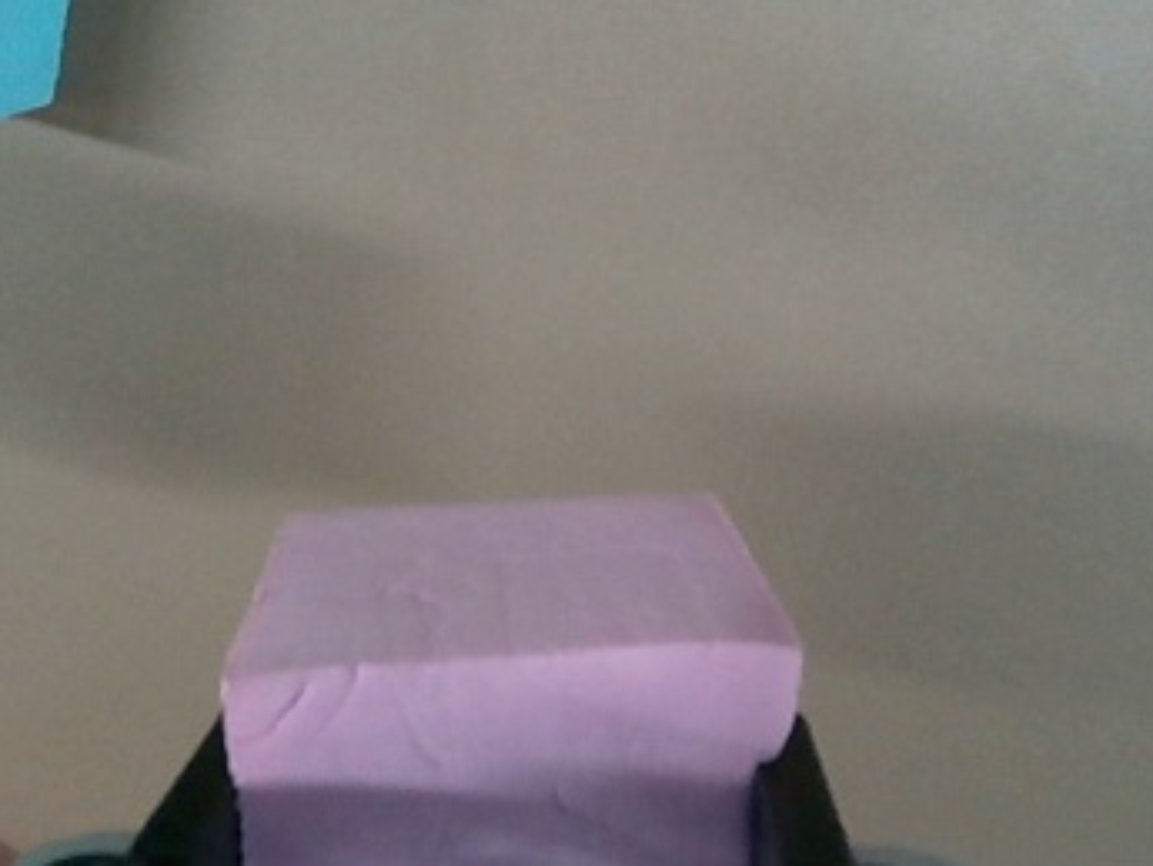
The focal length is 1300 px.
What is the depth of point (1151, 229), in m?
0.310
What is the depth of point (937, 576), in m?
0.338
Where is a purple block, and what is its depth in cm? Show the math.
Location: (506, 710)
Opposite edges: (242, 804), (746, 804)
Size in the image = 746 - 242 = 504 px
Real size ≈ 5.4 cm
Depth = focal length * real size / size in the image = 1300 * 5.4 / 504 = 13.9 cm
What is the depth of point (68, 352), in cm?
32.5
